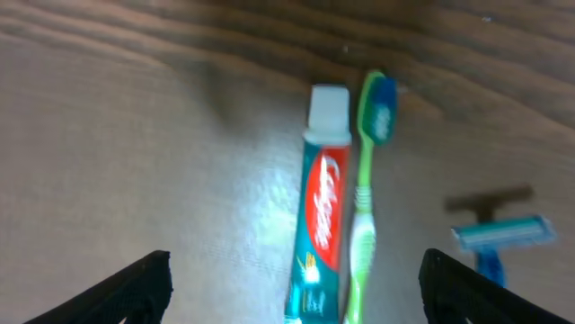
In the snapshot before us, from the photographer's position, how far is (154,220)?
6.61 inches

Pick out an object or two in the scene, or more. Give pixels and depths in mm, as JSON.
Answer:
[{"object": "razor", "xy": [499, 236], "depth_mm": 140}, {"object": "toothpaste", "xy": [321, 224], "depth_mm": 142}]

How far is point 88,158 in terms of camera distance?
6.25 inches

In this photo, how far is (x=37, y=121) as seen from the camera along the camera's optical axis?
154mm

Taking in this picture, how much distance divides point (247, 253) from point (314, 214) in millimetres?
55

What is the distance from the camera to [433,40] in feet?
0.423

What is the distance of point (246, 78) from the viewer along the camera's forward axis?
0.139 m

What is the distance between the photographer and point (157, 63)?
0.460 feet

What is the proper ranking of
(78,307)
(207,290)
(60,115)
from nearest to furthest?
(78,307) → (60,115) → (207,290)

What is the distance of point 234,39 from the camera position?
0.134 meters

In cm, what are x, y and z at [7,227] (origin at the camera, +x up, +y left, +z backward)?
(-4.0, 17.3, -17.7)

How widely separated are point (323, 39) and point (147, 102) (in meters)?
0.092

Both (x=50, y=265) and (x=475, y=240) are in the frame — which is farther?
(x=50, y=265)

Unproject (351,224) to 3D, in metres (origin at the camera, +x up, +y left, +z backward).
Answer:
(-0.034, -0.034, -0.160)

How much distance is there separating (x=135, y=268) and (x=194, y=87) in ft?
0.298

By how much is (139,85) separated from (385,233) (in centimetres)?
15.0

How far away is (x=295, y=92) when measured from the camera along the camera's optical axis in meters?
0.140

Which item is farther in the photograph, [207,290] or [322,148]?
[207,290]
